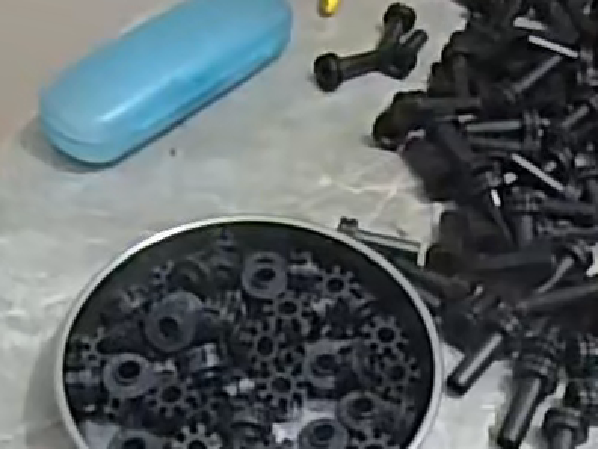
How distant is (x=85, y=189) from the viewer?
49.7 cm

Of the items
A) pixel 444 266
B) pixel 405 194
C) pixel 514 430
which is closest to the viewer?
pixel 514 430

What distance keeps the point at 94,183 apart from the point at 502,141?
197 mm

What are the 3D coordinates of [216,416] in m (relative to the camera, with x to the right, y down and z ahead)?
(-0.030, 0.070, 0.390)

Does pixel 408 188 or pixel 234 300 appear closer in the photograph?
pixel 234 300

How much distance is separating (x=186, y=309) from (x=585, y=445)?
164 millimetres

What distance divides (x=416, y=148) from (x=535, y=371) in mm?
145

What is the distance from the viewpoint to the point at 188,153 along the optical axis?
20.45 inches

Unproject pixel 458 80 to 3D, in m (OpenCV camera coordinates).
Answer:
(0.085, -0.077, 0.556)

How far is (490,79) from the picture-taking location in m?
0.56

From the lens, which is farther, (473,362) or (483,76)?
(483,76)

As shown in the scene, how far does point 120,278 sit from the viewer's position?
42.8cm

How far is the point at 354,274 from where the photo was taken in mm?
447

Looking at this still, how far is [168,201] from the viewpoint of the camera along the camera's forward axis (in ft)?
1.63

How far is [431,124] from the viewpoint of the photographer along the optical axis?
52.2cm

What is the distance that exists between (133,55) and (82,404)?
20.0 cm

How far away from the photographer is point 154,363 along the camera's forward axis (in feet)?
1.30

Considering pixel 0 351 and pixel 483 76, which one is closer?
pixel 0 351

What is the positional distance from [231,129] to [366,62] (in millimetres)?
90

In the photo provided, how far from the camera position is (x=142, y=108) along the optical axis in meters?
0.51

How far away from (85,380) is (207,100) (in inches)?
7.70

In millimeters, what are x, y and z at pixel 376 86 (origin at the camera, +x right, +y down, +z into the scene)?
(42, -74, 564)

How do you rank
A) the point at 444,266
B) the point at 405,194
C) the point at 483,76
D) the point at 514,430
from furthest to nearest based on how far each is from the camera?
1. the point at 483,76
2. the point at 405,194
3. the point at 444,266
4. the point at 514,430
